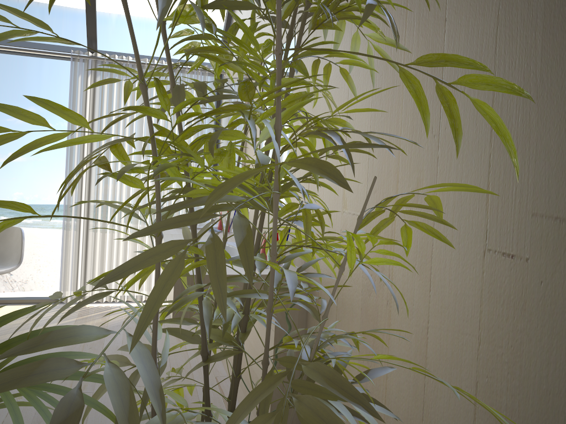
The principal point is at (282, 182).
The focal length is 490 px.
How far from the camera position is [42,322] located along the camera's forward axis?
3.58 metres

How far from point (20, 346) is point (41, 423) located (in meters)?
2.14

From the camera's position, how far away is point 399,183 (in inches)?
51.9

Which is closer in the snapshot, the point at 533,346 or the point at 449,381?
the point at 533,346

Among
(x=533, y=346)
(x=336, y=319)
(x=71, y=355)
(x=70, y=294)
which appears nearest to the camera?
(x=71, y=355)

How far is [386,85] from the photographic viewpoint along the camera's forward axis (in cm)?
142

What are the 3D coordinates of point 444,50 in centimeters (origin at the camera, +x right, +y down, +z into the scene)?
(38, -31, 115)

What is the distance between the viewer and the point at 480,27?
103 centimetres

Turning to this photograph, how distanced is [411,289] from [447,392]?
25 cm

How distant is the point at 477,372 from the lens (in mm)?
983

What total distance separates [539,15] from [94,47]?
12.8ft

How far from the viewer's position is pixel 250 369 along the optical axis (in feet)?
7.48

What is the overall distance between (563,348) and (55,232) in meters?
14.5

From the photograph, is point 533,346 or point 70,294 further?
point 70,294

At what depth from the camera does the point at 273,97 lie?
550 mm

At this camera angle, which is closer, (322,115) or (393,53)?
(393,53)

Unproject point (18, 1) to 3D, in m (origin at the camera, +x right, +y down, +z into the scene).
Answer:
(-7.03, -4.81, 13.00)

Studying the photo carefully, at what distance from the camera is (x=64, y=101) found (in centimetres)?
1351

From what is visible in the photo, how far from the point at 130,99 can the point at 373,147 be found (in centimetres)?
403

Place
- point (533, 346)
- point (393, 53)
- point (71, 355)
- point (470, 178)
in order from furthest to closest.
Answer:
point (393, 53), point (470, 178), point (533, 346), point (71, 355)

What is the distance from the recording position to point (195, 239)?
1.53 feet

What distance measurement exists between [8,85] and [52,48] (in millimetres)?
10507

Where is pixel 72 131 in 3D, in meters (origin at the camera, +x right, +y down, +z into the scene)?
(-0.30, -0.07, 0.69)
